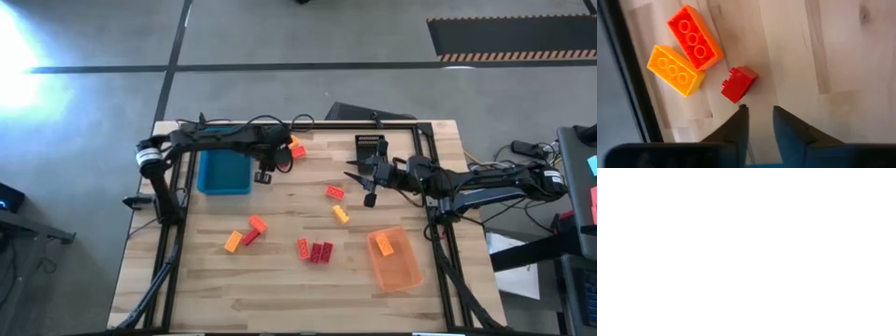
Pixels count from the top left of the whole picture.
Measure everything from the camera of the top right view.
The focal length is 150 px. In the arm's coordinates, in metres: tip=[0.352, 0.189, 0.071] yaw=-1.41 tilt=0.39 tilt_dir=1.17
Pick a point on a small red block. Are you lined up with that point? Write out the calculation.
Small red block: pixel (739, 83)
Spot straight below the gripper: (776, 94)
Offset right in the image ~ -0.031 m
Offset up in the image ~ 0.015 m
Image right, in the arm's axes = (cos(yaw), sin(yaw)) = (cos(-1.41), sin(-1.41)) = (0.160, -0.987)
Image up, in the arm's axes = (-sin(yaw), cos(yaw)) = (0.987, 0.160)
Move = offset right * image right + offset up * image up = -0.031 * (0.160, -0.987) + 0.015 * (0.987, 0.160) = (0.010, 0.033) m
Target = tip + move = (0.352, 0.189) + (0.010, 0.033) = (0.362, 0.222) m
Length of the move = sqrt(0.010**2 + 0.033**2) = 0.034 m
Lined up (within 0.02 m)? 0.034 >= 0.02, so no
